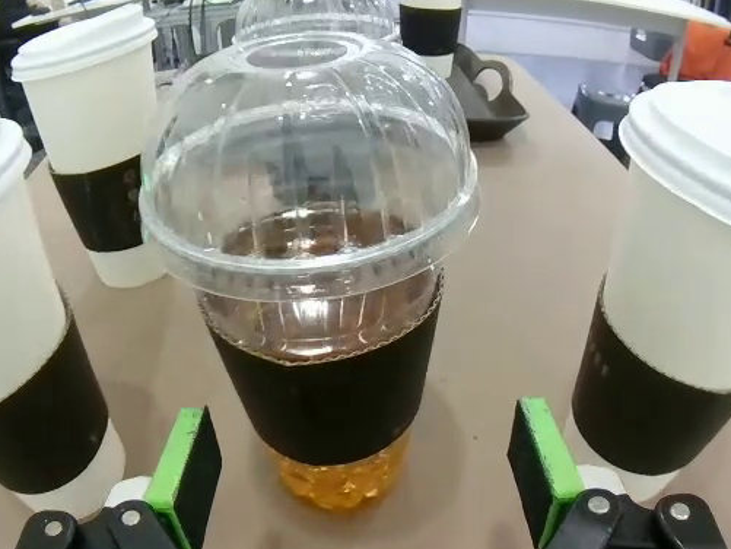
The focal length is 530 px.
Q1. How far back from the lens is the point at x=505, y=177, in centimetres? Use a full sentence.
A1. The point at x=505, y=177 has a depth from the camera of 43.3 cm.

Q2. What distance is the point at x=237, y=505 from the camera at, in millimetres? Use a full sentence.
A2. In this image, the depth of the point at x=237, y=505 is roughly 211 mm.

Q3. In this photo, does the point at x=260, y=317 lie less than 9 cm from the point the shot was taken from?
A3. No.

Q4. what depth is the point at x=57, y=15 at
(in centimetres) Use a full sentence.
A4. Relative to the camera, the point at x=57, y=15 sits at a depth of 172.3 cm.

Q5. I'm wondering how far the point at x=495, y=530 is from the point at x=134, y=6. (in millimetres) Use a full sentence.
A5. Measured point to point, the point at x=134, y=6 and the point at x=495, y=530 are 328 mm apart.

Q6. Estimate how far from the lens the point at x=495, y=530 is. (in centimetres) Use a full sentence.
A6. From where the picture was taken, the point at x=495, y=530 is about 20.0 cm away.

